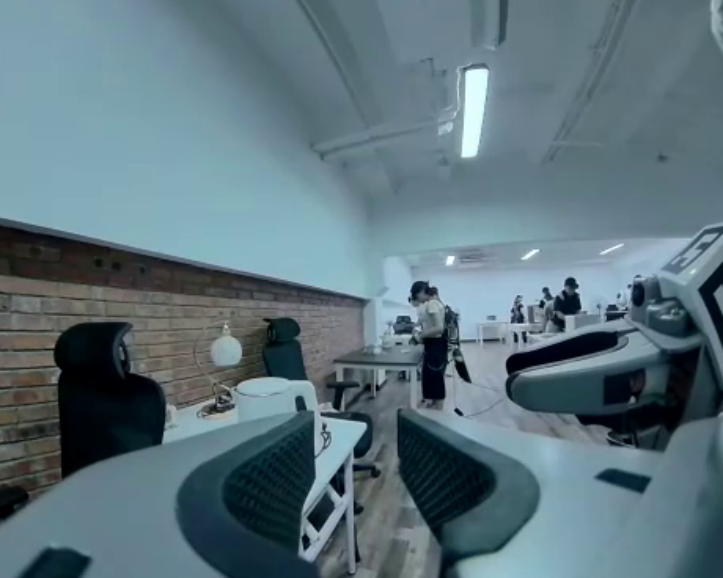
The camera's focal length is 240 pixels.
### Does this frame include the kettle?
yep

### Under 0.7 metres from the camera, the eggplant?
I don't see the eggplant anywhere in the frame.

